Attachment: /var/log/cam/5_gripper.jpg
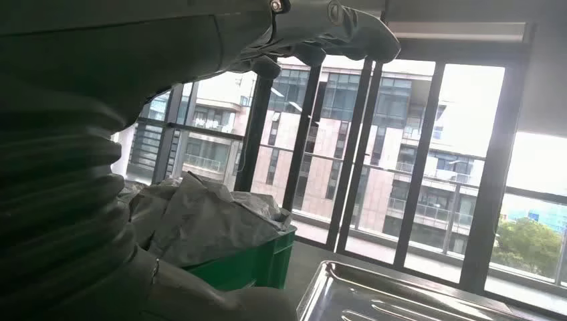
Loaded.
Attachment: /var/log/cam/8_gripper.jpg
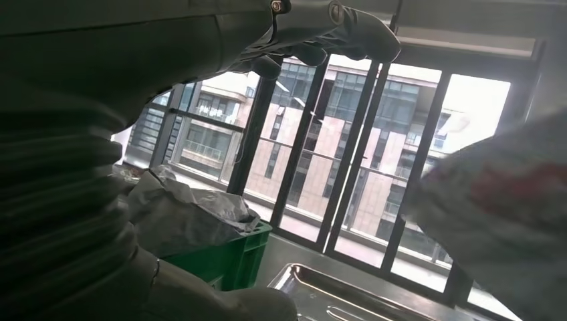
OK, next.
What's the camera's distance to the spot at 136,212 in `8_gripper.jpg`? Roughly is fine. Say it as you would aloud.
twenty-two centimetres
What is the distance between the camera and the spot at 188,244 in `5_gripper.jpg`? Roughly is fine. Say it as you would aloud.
twenty-two centimetres
